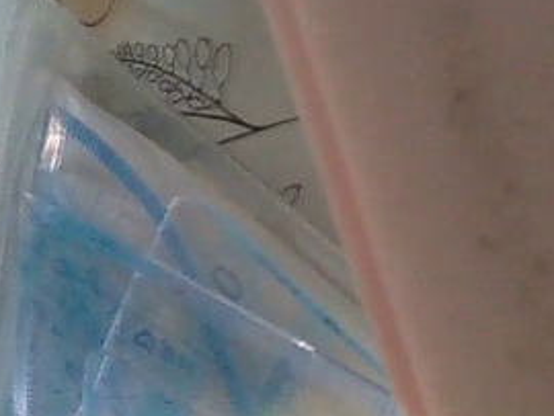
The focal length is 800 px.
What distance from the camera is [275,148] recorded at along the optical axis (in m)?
0.09

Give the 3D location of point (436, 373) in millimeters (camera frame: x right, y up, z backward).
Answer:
(10, -10, -49)

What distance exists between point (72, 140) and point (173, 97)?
2.0 centimetres

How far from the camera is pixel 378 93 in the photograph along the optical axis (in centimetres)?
4.7

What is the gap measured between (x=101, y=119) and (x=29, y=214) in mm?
22

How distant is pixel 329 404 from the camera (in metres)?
0.09

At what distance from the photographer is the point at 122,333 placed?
0.11 metres

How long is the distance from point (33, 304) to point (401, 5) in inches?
3.41

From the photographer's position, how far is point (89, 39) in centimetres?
10.3

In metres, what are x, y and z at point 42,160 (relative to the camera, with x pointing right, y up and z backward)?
(-0.034, 0.007, -0.114)

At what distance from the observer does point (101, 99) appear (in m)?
0.10

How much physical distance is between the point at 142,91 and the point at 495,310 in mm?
64

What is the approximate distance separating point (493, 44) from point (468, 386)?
0.02 m

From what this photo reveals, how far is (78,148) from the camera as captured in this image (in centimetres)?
10.9

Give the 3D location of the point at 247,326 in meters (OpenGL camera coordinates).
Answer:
(-0.004, -0.014, -0.095)

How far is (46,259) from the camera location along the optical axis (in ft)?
0.37

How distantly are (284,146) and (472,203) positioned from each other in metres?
0.04

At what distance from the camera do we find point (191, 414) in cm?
10.0
